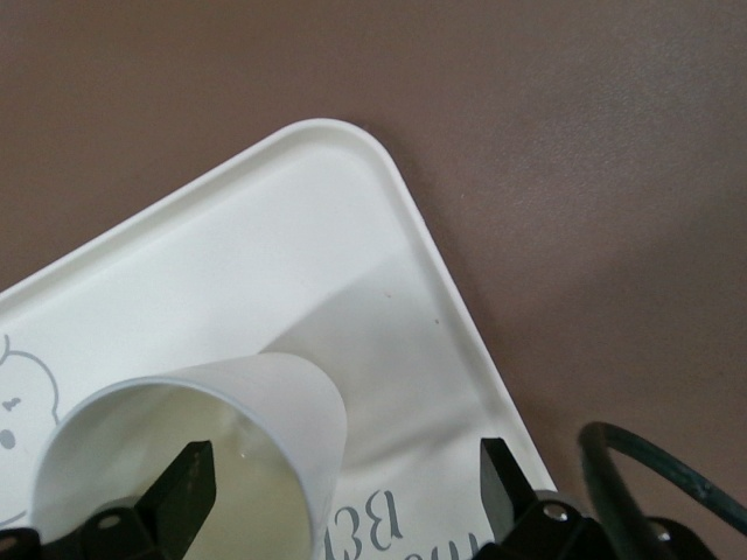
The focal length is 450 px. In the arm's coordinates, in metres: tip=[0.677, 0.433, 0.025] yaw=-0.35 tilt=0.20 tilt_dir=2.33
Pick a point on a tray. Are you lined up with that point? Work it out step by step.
Tray: pixel (297, 250)
Spot straight below the gripper: (346, 446)
Gap right in the image ≈ -0.025 m
Gap up in the image ≈ 0.073 m
Image right, in the arm's axes = (cos(yaw), sin(yaw)) = (cos(-0.35), sin(-0.35)) = (0.939, -0.343)
Image up, in the arm's axes = (-sin(yaw), cos(yaw)) = (0.343, 0.939)
Move = gap right × image right + gap up × image up = -0.025 × (0.939, -0.343) + 0.073 × (0.343, 0.939) = (0.002, 0.077) m
Goal = tip + move = (0.677, 0.433) + (0.002, 0.077) = (0.679, 0.510) m
Length of the move = √(0.002² + 0.077²) = 0.077 m
Lined up (within 0.02 m)? 0.077 ≥ 0.02, so no
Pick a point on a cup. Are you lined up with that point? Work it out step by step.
Cup: pixel (269, 408)
Spot straight below the gripper: (346, 446)
Gap right in the image ≈ -0.012 m
Gap up in the image ≈ 0.027 m
Image right, in the arm's axes = (cos(yaw), sin(yaw)) = (cos(-0.35), sin(-0.35)) = (0.939, -0.343)
Image up, in the arm's axes = (-sin(yaw), cos(yaw)) = (0.343, 0.939)
Move = gap right × image right + gap up × image up = -0.012 × (0.939, -0.343) + 0.027 × (0.343, 0.939) = (-0.002, 0.029) m
Goal = tip + move = (0.677, 0.433) + (-0.002, 0.029) = (0.675, 0.462) m
Length of the move = √((-0.002)² + 0.029²) = 0.029 m
Lined up (within 0.02 m)? 0.029 ≥ 0.02, so no
